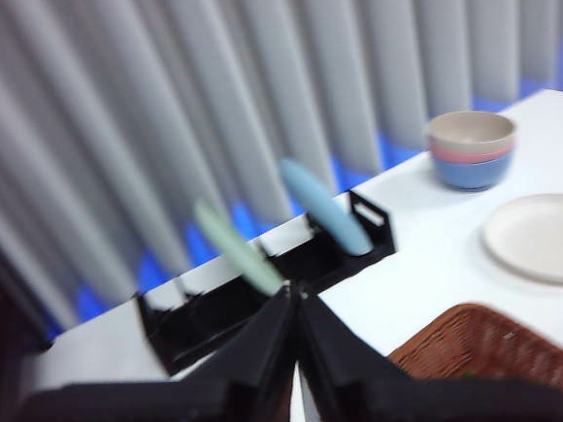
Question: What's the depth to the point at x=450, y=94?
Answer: 37.5 inches.

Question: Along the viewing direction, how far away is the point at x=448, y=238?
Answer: 28.5 inches.

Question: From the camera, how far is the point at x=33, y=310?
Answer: 29.3 inches.

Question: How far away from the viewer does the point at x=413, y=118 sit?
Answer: 36.9 inches.

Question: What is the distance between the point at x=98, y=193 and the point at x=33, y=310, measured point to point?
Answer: 8.7 inches.

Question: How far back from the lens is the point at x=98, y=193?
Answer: 29.4 inches.

